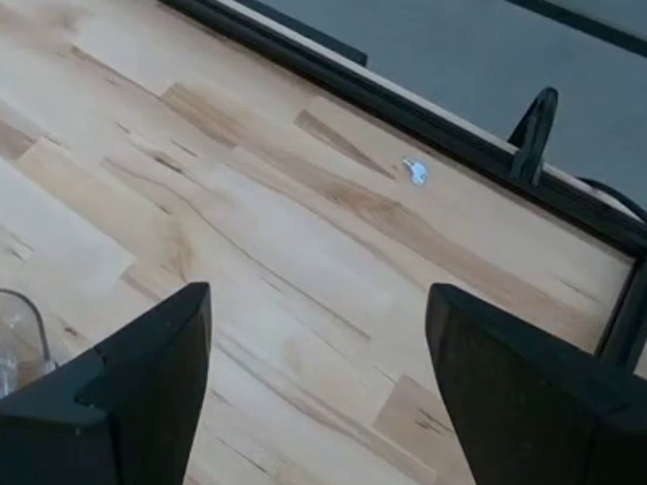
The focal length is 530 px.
(1) How far is it, along the gripper's heading, from the fingertips to the small white scrap at column 417, row 167, in inches? Digits only.
Solution: 13.5
(2) How far apart sideways are the gripper tips and the small white scrap at column 417, row 167, and in what direction, in inches?
Solution: 4.3 right
